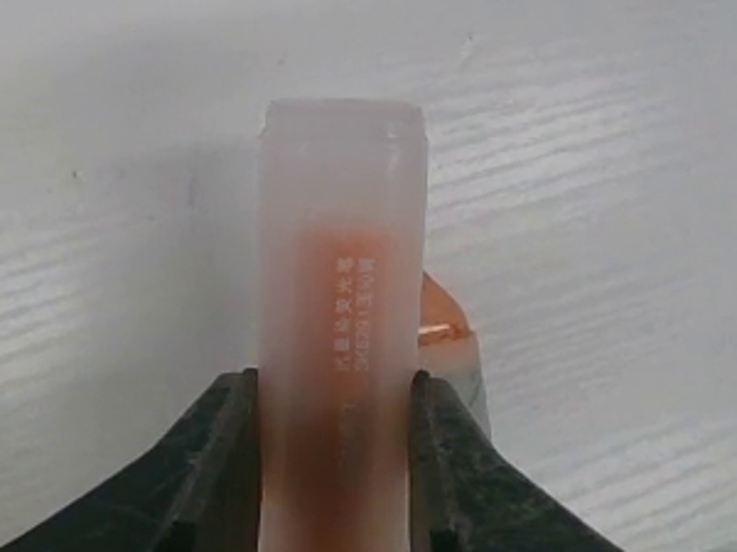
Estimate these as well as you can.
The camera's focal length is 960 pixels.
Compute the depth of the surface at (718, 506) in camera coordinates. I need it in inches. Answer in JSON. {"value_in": 8.1}
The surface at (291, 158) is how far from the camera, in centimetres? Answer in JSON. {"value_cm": 13.2}
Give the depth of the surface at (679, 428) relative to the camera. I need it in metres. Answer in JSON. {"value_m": 0.202}
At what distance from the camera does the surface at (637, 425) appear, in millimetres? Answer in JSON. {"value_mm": 200}
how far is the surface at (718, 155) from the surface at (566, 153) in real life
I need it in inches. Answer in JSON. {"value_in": 1.3}
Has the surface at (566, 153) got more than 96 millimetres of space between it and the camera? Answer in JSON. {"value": true}
